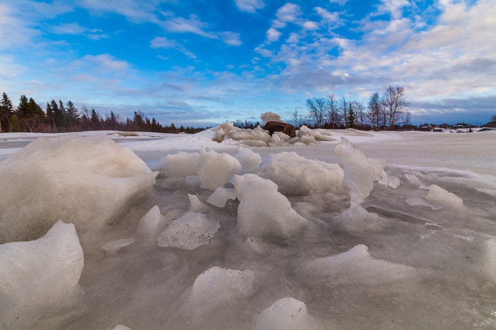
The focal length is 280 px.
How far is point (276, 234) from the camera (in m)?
1.379
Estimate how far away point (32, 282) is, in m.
0.970
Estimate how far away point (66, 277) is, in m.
1.017
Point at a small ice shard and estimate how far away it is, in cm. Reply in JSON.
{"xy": [359, 268], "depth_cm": 104.4}
